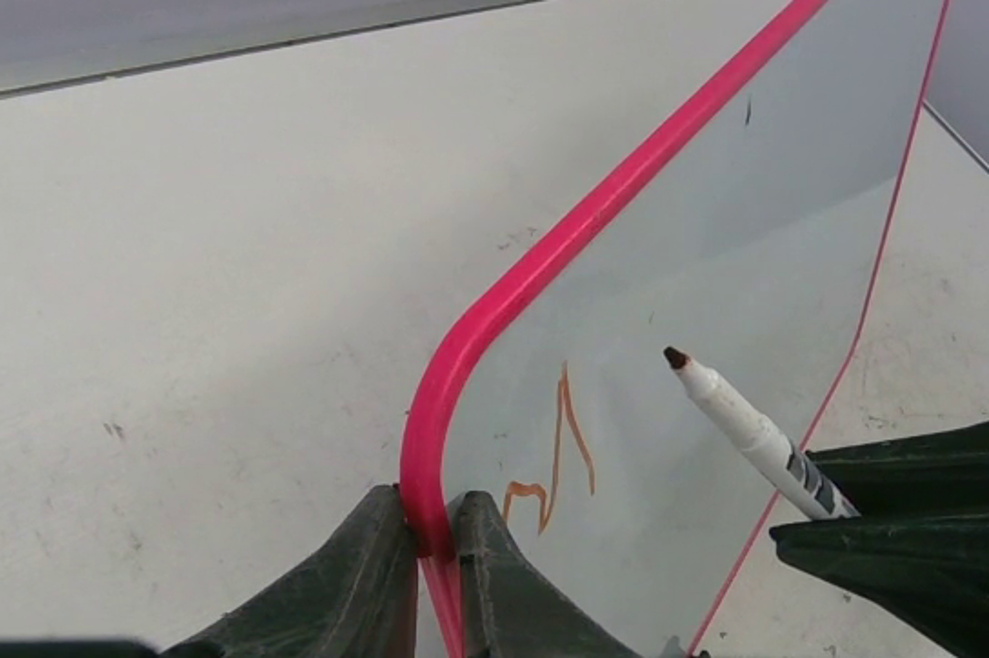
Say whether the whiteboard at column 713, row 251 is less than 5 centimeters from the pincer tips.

No.

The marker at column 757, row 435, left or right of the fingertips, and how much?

Right 6.9 centimeters.

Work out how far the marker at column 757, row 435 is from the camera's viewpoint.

17.0 centimeters.

